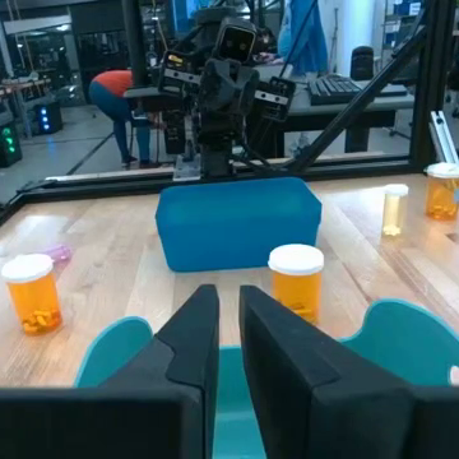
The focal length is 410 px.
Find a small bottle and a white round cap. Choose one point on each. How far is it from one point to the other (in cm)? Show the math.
Small bottle: pixel (397, 190), depth ≈ 48.4 cm
White round cap: pixel (297, 259), depth ≈ 34.2 cm
Offset across the image ≈ 17.0 cm
Depth offset = 48.4 - 34.2 = 14.2 cm
Distance = sqrt(offset across the image^2 + depth offset^2) = sqrt(17.0^2 + 14.2^2) = 22.2 cm
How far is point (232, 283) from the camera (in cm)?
44.0
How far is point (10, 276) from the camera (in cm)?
36.1
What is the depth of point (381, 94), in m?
1.09
